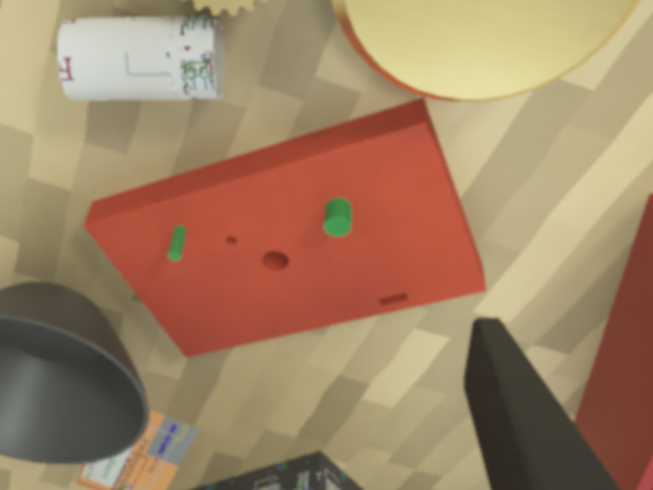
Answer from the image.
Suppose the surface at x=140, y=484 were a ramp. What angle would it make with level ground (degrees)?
32 degrees

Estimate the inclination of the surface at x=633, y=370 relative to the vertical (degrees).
0 degrees

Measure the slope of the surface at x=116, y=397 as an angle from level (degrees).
57 degrees

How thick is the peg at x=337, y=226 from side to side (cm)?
1.0 cm

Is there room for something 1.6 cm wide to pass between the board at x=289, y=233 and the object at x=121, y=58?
yes

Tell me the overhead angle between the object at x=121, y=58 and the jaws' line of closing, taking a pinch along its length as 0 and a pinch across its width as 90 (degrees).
3 degrees

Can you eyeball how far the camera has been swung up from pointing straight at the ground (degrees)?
43 degrees

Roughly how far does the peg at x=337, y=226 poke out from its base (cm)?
1.0 cm

